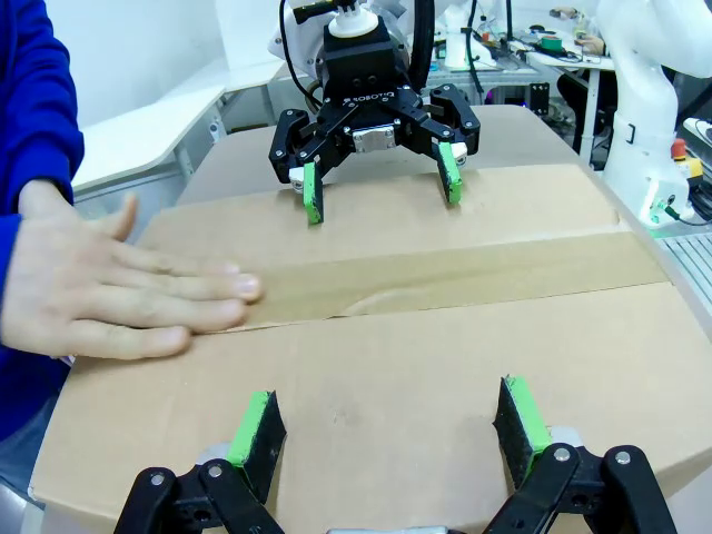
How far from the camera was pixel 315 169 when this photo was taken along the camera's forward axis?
0.264 meters

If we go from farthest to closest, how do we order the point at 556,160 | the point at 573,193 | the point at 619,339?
the point at 556,160 → the point at 573,193 → the point at 619,339

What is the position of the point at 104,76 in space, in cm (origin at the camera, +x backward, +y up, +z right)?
(-142.8, 89.4, -114.3)

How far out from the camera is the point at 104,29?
1351mm

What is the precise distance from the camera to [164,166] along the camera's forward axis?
949 millimetres

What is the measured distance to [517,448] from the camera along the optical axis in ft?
0.352

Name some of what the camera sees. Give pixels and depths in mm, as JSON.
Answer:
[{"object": "cardboard", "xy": [422, 357], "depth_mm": 165}]

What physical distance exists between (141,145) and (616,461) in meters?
0.975

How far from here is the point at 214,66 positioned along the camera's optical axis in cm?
199.5

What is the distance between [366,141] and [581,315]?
0.188 meters

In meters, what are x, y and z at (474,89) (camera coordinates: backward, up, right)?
(-1.451, 0.731, 0.473)

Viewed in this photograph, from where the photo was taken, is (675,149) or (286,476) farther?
(675,149)

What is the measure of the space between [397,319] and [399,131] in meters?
0.156

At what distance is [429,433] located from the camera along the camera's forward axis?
13.7cm

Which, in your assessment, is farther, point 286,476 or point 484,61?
point 484,61

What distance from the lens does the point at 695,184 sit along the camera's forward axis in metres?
0.615

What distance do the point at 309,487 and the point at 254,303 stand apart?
11.4 centimetres

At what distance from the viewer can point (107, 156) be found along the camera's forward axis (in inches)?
31.56
